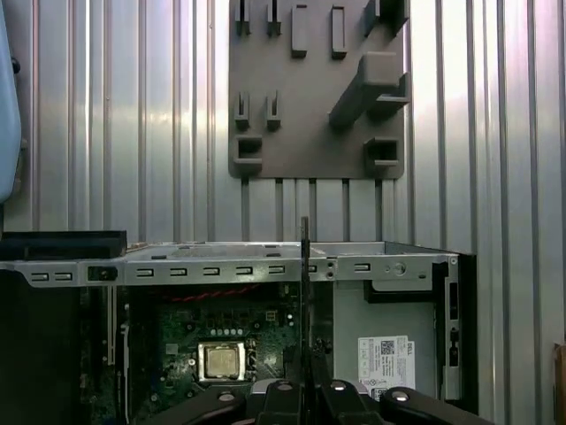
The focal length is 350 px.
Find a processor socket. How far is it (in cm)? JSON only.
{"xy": [221, 359], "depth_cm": 38.5}
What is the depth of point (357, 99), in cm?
31.4
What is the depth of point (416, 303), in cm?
25.9
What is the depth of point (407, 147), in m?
0.420
